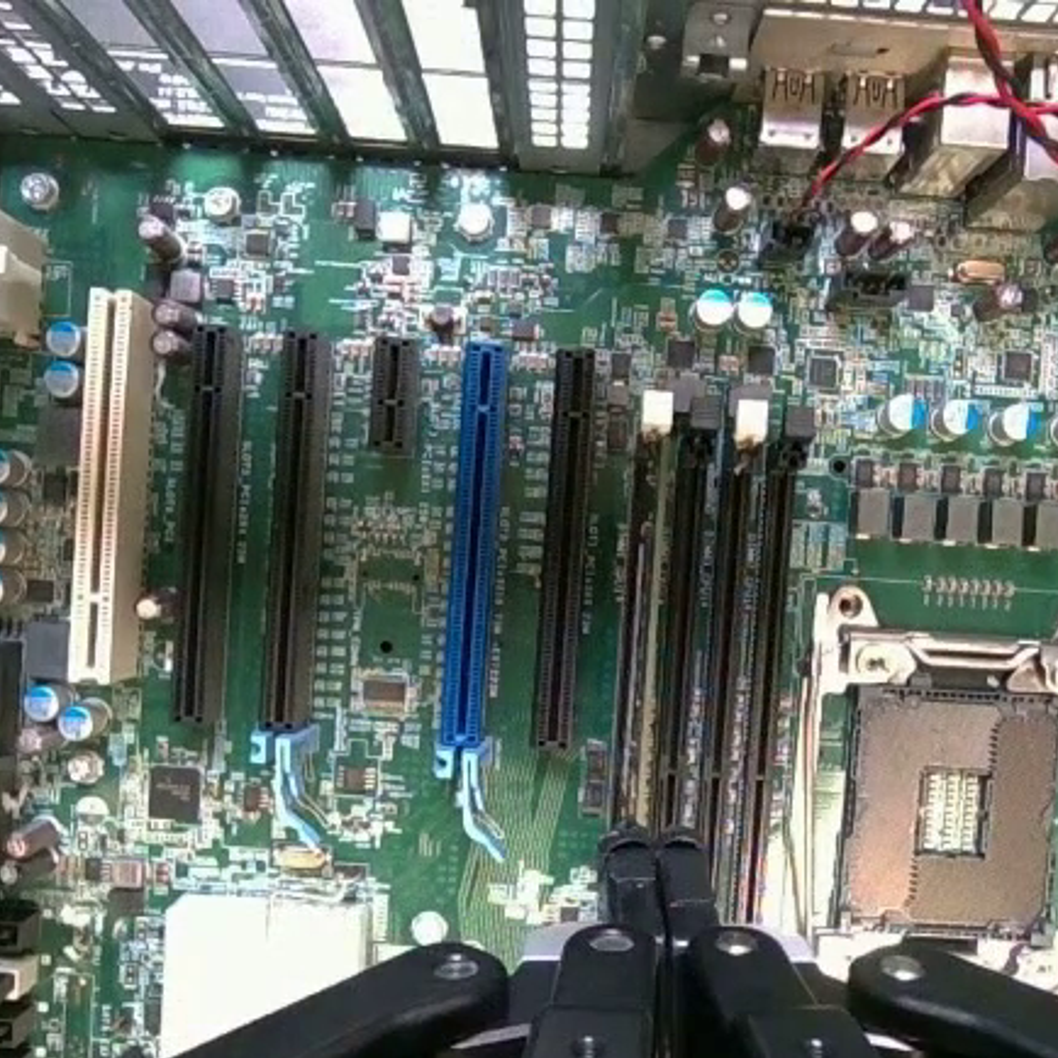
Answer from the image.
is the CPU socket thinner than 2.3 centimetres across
no

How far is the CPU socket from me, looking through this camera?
22.4 centimetres

